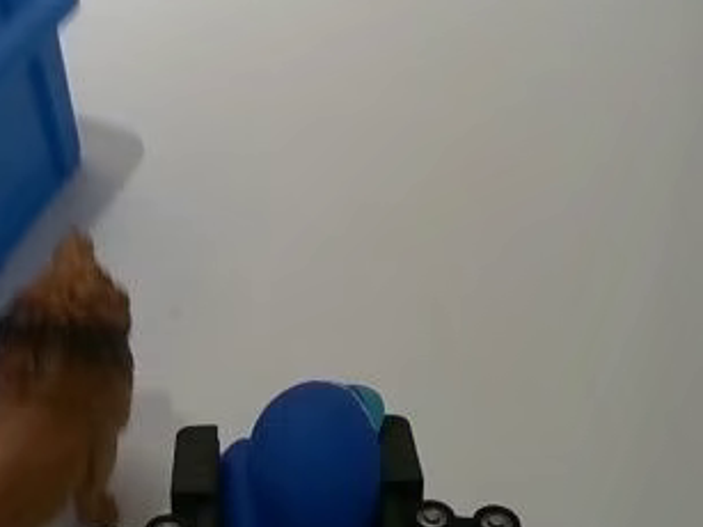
<question>The surface at (188, 115) — depth, in centimeters? No need to be exact.</question>
<answer>34 cm</answer>
<question>The surface at (131, 10) — depth, in centimeters? No need to be exact.</question>
<answer>39 cm</answer>
<question>The surface at (298, 360) — depth, in centimeters? No need to be exact.</question>
<answer>26 cm</answer>
<question>The surface at (424, 138) — depth, in centimeters? No need to be exact.</question>
<answer>33 cm</answer>
<question>The surface at (585, 79) — depth, in centimeters? No need to be exact.</question>
<answer>36 cm</answer>
<question>The surface at (701, 415) — depth, in centimeters? No need to be exact.</question>
<answer>26 cm</answer>
<question>The surface at (546, 147) — depth, in centimeters? No need to be exact.</question>
<answer>33 cm</answer>
